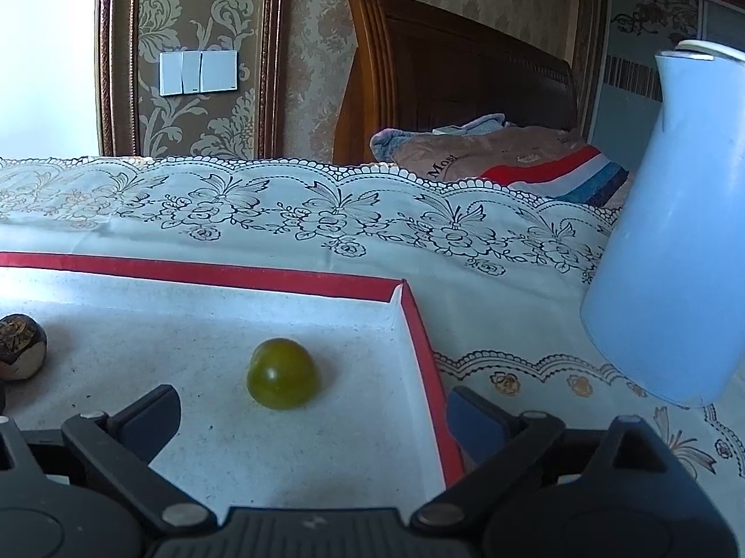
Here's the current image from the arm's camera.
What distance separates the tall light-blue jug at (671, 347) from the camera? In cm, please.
Estimated at 20.9 centimeters.
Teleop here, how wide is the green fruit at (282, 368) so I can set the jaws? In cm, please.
Looks like 3.3 centimeters.
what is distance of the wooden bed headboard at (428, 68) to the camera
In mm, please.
That's 1116 millimeters.
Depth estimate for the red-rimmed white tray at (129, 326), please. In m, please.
0.244 meters or so.
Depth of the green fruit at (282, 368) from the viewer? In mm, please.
Its depth is about 190 millimeters.
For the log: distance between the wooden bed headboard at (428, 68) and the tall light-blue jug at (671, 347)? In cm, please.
Approximately 113.0 centimeters.
